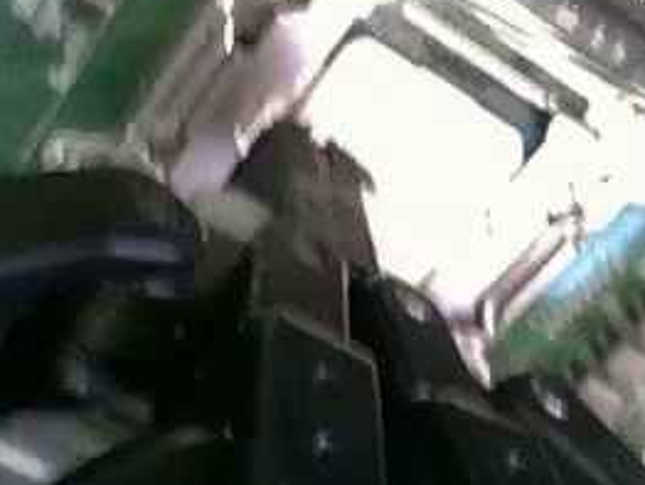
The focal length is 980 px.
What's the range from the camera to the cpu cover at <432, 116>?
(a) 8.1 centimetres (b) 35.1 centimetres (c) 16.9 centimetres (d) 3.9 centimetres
c
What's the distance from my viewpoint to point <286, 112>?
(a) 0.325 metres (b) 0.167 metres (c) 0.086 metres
b
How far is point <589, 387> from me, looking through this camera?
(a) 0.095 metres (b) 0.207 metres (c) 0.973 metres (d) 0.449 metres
b
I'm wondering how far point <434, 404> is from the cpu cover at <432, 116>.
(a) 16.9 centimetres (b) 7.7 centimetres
b
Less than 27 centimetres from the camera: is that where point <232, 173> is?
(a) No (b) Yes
b
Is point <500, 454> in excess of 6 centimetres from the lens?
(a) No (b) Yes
b
